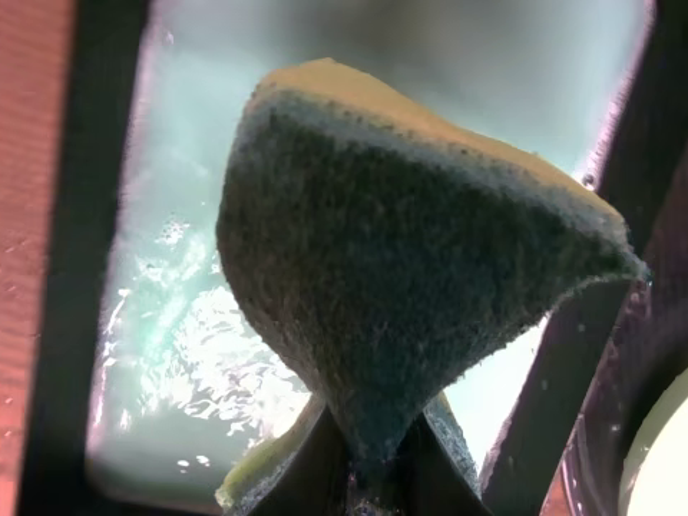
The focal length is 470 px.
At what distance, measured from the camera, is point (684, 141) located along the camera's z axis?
0.552ft

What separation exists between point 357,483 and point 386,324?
1.11 inches

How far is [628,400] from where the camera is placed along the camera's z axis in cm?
20.4

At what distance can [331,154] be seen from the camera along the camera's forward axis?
7.0cm

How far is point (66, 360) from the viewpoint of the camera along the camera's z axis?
17.9 cm

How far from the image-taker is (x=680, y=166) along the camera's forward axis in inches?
6.91

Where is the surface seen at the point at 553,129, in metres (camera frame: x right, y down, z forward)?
(0.079, -0.048, 0.170)

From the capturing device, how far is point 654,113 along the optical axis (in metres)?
0.17

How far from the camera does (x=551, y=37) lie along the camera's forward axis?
0.531 ft

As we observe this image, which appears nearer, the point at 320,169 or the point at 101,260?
the point at 320,169

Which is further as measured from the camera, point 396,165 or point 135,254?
point 135,254

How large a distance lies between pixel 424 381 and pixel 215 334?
12.9 centimetres

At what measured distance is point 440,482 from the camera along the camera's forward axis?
0.06 m

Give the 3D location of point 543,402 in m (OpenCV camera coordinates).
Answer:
(0.085, 0.061, 0.192)

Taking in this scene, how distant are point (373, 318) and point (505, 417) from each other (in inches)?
6.06

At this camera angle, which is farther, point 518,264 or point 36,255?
point 36,255

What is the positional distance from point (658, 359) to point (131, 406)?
0.749 ft

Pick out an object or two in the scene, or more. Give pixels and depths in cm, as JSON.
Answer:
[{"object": "dark sponge", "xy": [397, 273], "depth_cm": 7.1}]
